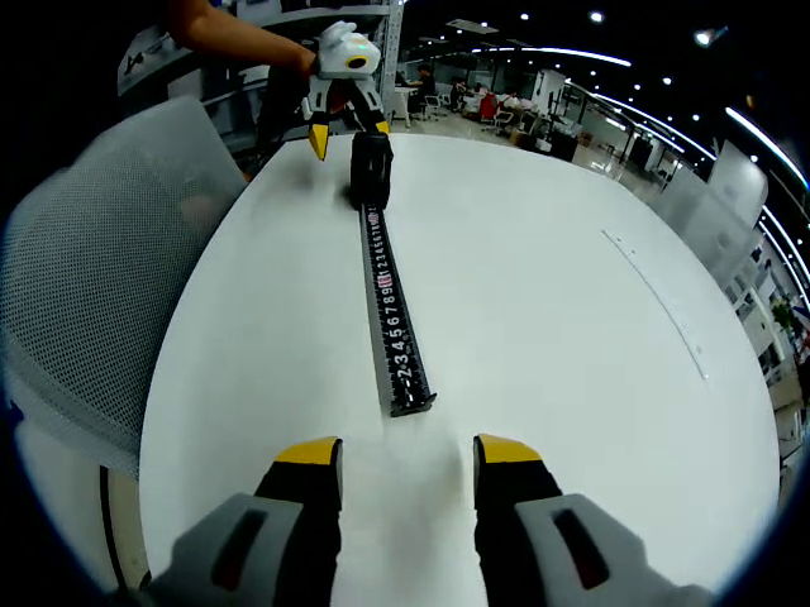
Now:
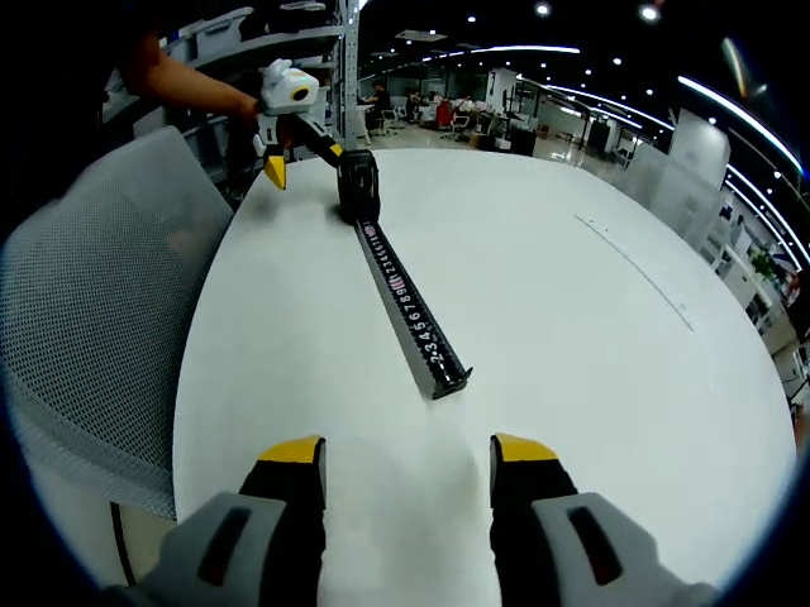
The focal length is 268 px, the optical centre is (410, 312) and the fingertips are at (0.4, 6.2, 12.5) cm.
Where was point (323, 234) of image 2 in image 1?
[327, 216]
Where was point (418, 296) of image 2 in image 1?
[402, 299]
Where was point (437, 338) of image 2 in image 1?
[410, 351]
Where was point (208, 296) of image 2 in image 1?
[202, 272]
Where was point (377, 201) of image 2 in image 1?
[387, 187]
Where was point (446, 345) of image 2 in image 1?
[418, 360]
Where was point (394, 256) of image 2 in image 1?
[389, 249]
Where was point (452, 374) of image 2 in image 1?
[416, 393]
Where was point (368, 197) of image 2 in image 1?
[378, 182]
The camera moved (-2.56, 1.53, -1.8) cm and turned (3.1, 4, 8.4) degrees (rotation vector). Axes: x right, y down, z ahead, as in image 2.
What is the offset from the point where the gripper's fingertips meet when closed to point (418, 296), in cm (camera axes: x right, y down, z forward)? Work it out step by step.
Match in image 1: (402, 299)
Lens distortion: small
Without the rotation = (402, 299) rotated by (-3.1, -4, -8.4) degrees = (383, 316)
Disparity in x = 383 - 418 = -35 px
Pixels from centre = 383 - 410 = -27 px
Depth = (focal length × move right - pixels from centre × move ahead) / disparity = (268 × (-2.56) - (-27) × (-1.8)) / (-35) = (-686.08 - 48.6) / (-35) = -734.68 / (-35) = 21.0 cm
Right of the camera = (x - centre x) × depth / focal length = (418 - 410) × 21.0 / 268 = 0.6 cm
Down from the camera = (y - centre y) × depth / focal length = (296 - 312) × 21.0 / 268 = -1.3 cm
From the fingertips = (right, down, depth) - fingertips = (0.6, -1.3, 21.0) - (0.4, 6.2, 12.5) = (0.2, -7.5, 8.5) cm
Would the fingertips close on that exact spot? no
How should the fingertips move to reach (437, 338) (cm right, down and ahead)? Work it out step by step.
Match in image 1: (410, 351)
Lens distortion: small
Without the rotation = (410, 351) rotated by (-3.1, -4, -8.4) degrees = (398, 367)
Disparity in x = 398 - 437 = -39 px
Pixels from centre = 398 - 410 = -12 px
Depth = (focal length × move right - pixels from centre × move ahead) / disparity = (268 × (-2.56) - (-12) × (-1.8)) / (-39) = (-686.08 - 21.6) / (-39) = -707.68 / (-39) = 18.1 cm
Right of the camera = (x - centre x) × depth / focal length = (437 - 410) × 18.1 / 268 = 1.8 cm
Down from the camera = (y - centre y) × depth / focal length = (338 - 312) × 18.1 / 268 = 1.8 cm
From the fingertips = (right, down, depth) - fingertips = (1.8, 1.8, 18.1) - (0.4, 6.2, 12.5) = (1.4, -4.4, 5.6) cm
Would the fingertips close on that exact spot? no
